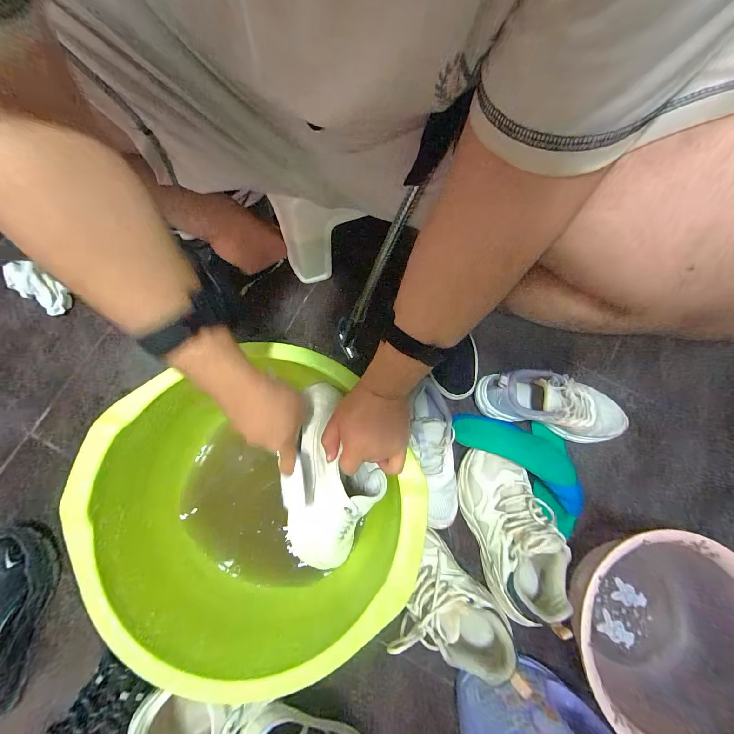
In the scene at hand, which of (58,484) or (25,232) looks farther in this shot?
(58,484)

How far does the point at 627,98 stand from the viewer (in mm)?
149

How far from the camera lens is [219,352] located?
265mm

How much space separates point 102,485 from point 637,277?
567 mm

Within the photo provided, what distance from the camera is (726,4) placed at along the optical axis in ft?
0.409

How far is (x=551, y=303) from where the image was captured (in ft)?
0.935

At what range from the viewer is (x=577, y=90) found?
0.150 meters

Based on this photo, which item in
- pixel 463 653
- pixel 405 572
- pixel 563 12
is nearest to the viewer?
pixel 563 12

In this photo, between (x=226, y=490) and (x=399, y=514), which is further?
(x=226, y=490)

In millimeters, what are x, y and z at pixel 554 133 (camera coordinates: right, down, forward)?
(100, -125, 167)

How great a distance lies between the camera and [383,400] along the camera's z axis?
0.359 metres

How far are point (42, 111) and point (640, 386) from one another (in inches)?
34.48

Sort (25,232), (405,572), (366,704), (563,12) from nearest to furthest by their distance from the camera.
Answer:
(563,12)
(25,232)
(405,572)
(366,704)

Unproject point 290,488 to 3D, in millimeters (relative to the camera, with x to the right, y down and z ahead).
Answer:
(-103, 162, 416)

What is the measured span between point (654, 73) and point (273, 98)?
240 millimetres

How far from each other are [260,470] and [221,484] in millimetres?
72

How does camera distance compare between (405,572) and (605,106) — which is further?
(405,572)

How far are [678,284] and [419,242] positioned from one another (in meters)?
0.177

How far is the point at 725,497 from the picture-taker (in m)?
0.592

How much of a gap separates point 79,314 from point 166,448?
1.197 feet

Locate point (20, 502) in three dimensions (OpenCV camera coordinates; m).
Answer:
(-0.586, 0.228, 0.527)

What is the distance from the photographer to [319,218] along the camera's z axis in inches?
18.89

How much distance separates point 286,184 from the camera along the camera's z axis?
0.356m
